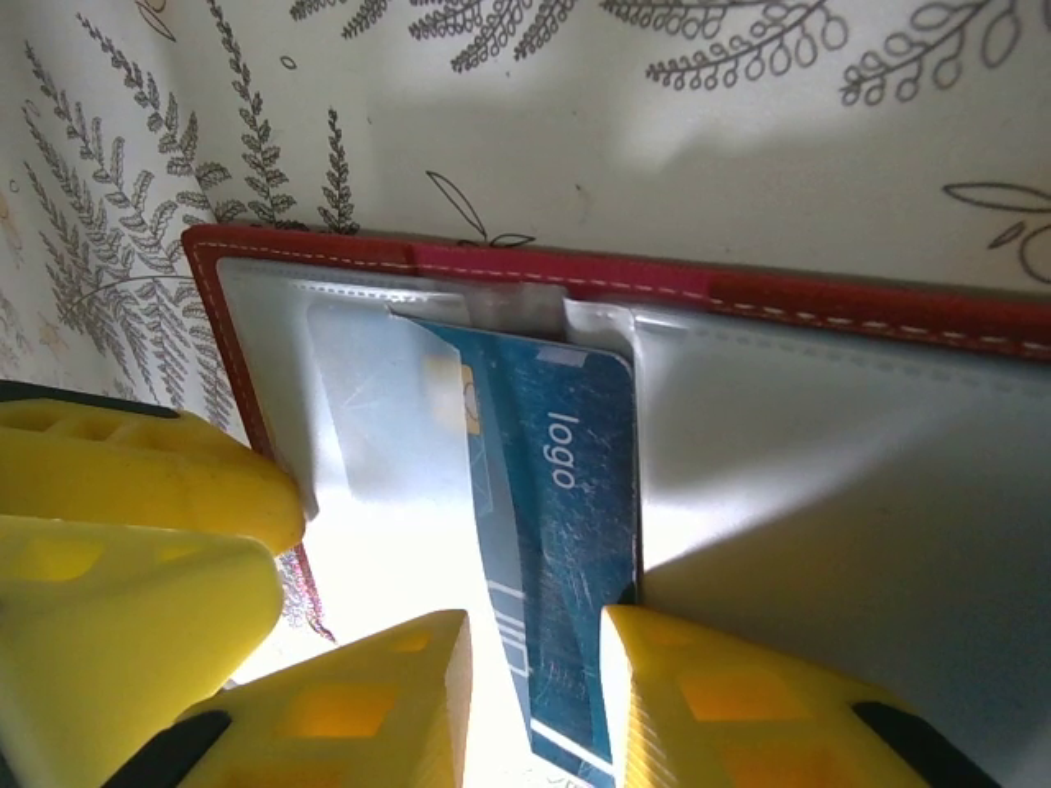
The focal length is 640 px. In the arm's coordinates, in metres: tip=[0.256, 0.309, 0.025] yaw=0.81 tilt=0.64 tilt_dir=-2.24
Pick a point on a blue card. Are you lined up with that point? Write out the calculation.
Blue card: at (559, 494)
Where the gripper would land, going straight down: (562, 611)
Offset right in the picture ≈ -0.001 m
Offset up in the picture ≈ 0.023 m
Picture right, in the arm's axes = (cos(yaw), sin(yaw)) = (cos(0.81), sin(0.81)) = (0.689, 0.724)
Picture up, in the arm's axes = (-sin(yaw), cos(yaw)) = (-0.724, 0.689)
Move = offset right × picture right + offset up × picture up = -0.001 × (0.689, 0.724) + 0.023 × (-0.724, 0.689) = (-0.017, 0.015) m
Goal = tip + move = (0.256, 0.309) + (-0.017, 0.015) = (0.239, 0.324) m
Distance to move = √((-0.017)² + 0.015²) = 0.023 m
Lined up (within 0.02 m)? 0.023 ≥ 0.02, so no
